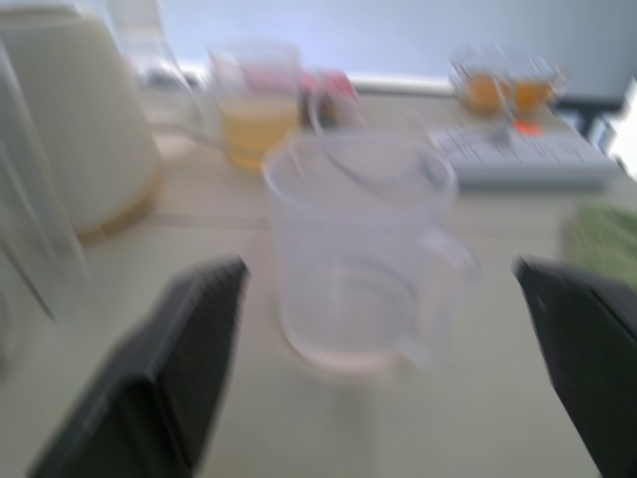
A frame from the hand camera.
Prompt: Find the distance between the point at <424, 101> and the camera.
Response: Roughly 56.9 cm

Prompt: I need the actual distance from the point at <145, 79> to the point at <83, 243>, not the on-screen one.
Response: Roughly 21.1 cm

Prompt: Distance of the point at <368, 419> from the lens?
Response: Roughly 19.0 cm

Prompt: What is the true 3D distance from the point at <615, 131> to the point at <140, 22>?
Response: Roughly 91.7 cm

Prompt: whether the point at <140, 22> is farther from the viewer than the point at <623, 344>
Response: Yes

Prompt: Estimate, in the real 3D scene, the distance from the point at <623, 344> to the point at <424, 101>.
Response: Roughly 56.1 cm

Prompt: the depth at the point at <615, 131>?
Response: Roughly 81.9 cm

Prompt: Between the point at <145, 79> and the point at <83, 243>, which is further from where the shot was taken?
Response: The point at <145, 79>

